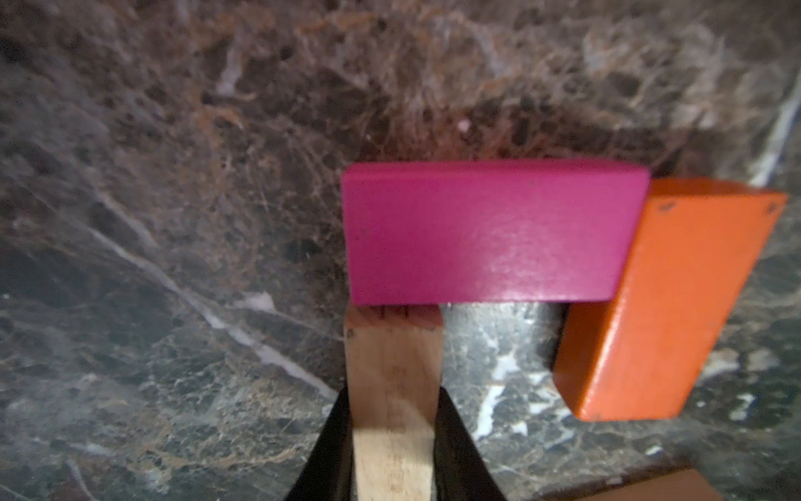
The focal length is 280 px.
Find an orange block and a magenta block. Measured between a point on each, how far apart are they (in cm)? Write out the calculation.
Orange block: pixel (635, 347), depth ≈ 6.9 cm
Magenta block: pixel (493, 230), depth ≈ 5.8 cm
Difference in the image plane ≈ 4.7 cm
Depth difference = 6.9 - 5.8 = 1.1 cm
Straight-line distance = sqrt(difference in the image plane^2 + depth difference^2) = sqrt(4.7^2 + 1.1^2) = 4.8 cm
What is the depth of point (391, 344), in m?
0.07
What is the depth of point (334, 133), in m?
0.07
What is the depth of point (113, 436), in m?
0.11
